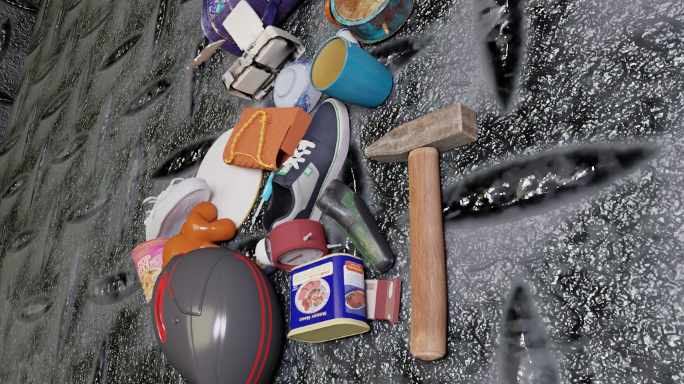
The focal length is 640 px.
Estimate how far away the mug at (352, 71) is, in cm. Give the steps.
Opposite edges: (314, 55), (390, 93)
Real size across the line of sight ≈ 12.5 cm
Apparent size = √((390 − 314)² + (93 − 55)²) = 85 px
Depth = focal length × real size ÷ apparent size = 640 × 12.5 ÷ 85 = 94.1 cm
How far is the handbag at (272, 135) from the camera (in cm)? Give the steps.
Opposite edges: (223, 161), (311, 116)
Real size across the line of sight ≈ 16.8 cm
Apparent size = √((311 − 223)² + (161 − 116)²) = 99 px
Depth = focal length × real size ÷ apparent size = 640 × 16.8 ÷ 99 = 108.6 cm
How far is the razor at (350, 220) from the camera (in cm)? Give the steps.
Opposite edges: (326, 187), (394, 263)
Real size across the line of sight ≈ 13.8 cm
Apparent size = √((394 − 326)² + (263 − 187)²) = 102 px
Depth = focal length × real size ÷ apparent size = 640 × 13.8 ÷ 102 = 86.6 cm
